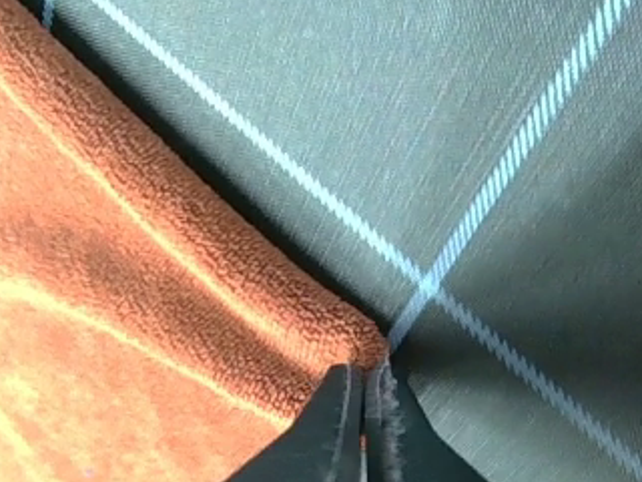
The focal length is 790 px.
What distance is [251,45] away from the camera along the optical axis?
14.8 centimetres

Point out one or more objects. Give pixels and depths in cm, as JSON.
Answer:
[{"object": "towel", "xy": [35, 290], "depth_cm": 21.0}]

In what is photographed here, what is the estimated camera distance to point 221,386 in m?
0.175

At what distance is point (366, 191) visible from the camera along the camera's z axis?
0.144m

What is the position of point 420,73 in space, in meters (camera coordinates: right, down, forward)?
(0.016, -0.027, 0.127)

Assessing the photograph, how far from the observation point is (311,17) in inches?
5.38

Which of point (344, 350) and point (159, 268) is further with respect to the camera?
point (159, 268)

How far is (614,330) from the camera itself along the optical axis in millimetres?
122

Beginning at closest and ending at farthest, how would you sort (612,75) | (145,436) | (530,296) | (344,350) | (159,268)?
1. (612,75)
2. (530,296)
3. (344,350)
4. (159,268)
5. (145,436)

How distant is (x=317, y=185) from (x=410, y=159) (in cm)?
2.3

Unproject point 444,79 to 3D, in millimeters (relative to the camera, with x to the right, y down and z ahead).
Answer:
(20, -25, 125)

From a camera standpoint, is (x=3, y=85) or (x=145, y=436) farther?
(x=145, y=436)

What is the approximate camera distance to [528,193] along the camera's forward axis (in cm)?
12.3

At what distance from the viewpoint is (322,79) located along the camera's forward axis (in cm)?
14.0

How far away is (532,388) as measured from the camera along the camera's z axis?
13.6 centimetres

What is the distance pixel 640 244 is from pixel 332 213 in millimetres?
59

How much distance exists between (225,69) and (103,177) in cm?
4.0

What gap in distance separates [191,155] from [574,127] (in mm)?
86
